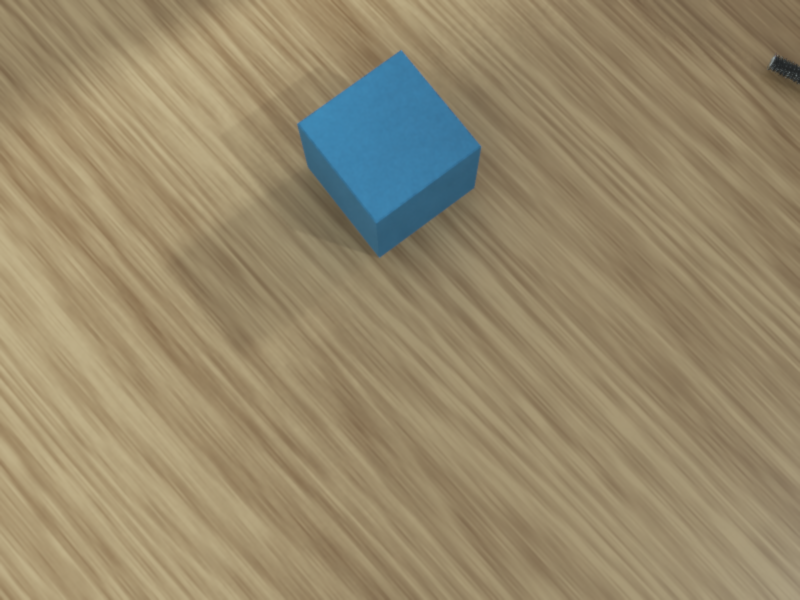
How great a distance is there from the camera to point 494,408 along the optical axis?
0.287 meters

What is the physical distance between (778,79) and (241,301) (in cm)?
15.0

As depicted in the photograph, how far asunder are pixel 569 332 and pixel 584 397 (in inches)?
0.65

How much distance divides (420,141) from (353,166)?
0.017 metres

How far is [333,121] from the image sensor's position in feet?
0.890

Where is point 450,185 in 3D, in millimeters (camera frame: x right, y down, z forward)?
(12, -27, 281)

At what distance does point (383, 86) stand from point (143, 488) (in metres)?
0.112

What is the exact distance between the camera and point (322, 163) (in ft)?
0.908

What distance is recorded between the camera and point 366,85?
0.897 ft

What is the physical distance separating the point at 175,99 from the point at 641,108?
0.398 feet

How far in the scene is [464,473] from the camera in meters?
0.283

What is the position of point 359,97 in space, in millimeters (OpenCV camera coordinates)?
(-9, -47, 273)

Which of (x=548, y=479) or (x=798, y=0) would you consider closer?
(x=548, y=479)

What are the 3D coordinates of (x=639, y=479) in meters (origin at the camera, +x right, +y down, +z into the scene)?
(0.058, 0.043, 0.282)

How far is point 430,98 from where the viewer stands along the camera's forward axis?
0.894ft

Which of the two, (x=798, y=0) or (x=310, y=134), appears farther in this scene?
(x=798, y=0)

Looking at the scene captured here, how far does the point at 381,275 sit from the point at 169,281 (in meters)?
0.053

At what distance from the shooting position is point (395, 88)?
27.3 cm

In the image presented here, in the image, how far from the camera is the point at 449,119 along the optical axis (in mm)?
271

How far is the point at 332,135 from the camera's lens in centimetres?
27.1

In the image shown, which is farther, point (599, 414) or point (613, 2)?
point (613, 2)
